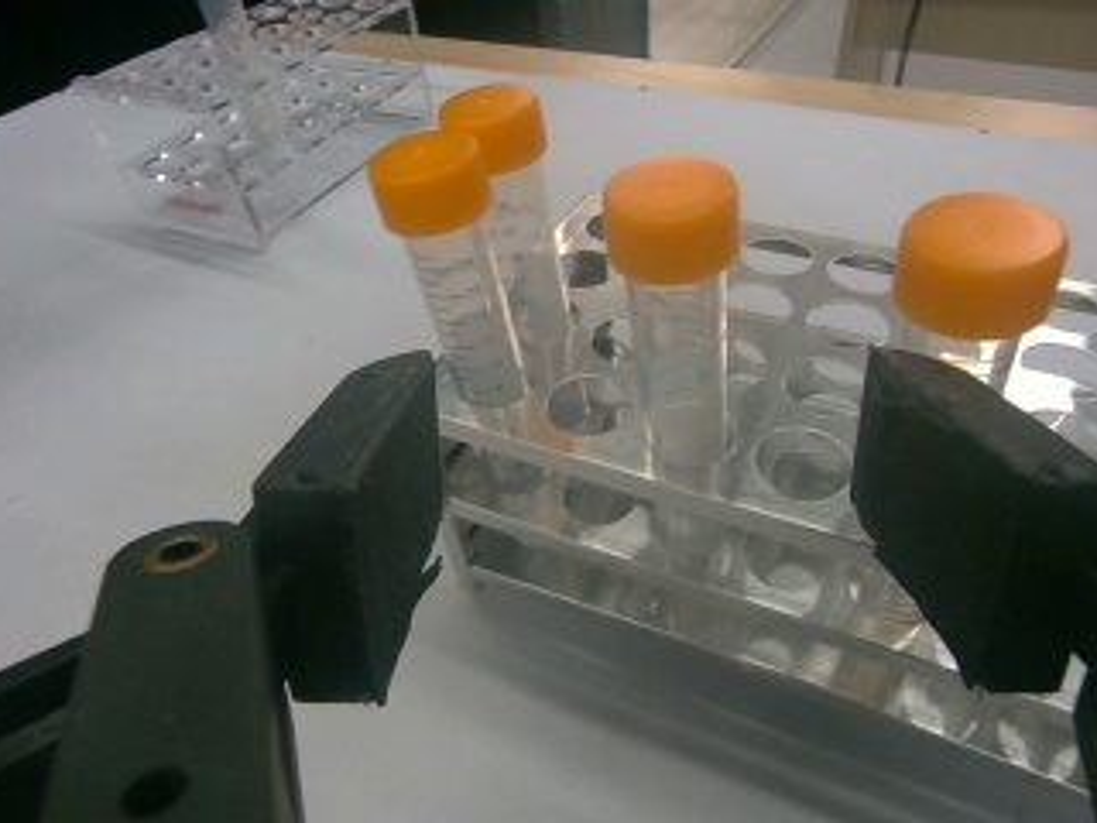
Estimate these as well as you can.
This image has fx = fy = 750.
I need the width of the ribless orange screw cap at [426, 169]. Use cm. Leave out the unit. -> 1.8
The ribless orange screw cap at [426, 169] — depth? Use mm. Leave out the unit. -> 127
